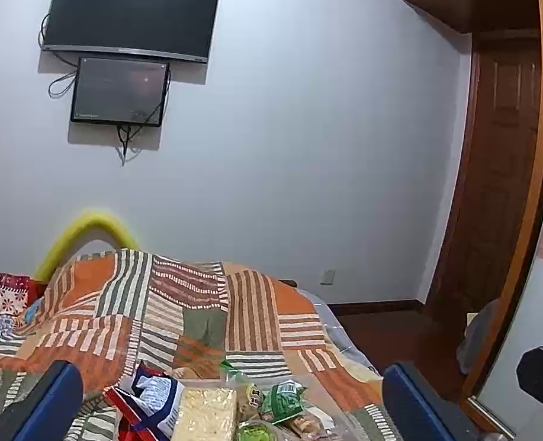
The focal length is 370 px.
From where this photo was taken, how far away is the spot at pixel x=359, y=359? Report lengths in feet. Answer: 2.6ft
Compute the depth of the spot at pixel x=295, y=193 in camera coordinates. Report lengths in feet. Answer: 6.2ft
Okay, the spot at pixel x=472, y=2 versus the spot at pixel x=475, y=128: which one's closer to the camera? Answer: the spot at pixel x=472, y=2
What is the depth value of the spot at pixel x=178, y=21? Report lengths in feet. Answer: 4.6ft
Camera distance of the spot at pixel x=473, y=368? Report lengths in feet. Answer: 4.3ft
